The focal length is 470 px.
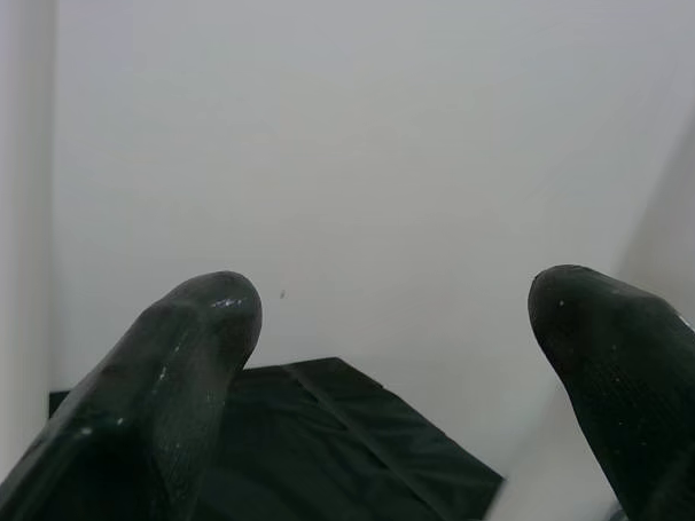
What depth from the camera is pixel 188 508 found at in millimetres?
68

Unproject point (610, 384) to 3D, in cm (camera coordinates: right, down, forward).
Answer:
(4.1, 1.9, 7.1)

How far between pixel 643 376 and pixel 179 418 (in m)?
0.066

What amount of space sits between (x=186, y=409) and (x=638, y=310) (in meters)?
0.070

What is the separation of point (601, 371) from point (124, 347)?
7.3cm

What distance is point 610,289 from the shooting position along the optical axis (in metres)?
0.081

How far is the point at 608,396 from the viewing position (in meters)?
0.072

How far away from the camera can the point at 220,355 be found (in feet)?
0.255

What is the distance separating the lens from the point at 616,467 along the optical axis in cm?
7.0

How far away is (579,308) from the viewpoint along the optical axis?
0.267 ft

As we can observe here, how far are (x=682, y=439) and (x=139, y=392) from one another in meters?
0.070

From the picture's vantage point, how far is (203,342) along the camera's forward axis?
7.2 centimetres

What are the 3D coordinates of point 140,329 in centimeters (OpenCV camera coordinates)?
(-3.1, 1.0, 7.0)

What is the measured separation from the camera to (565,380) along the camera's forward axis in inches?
3.38

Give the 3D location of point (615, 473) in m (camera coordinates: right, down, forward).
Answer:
(0.041, 0.033, 0.070)

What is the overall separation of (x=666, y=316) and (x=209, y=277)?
78 mm

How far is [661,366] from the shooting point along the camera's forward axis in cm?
6.4
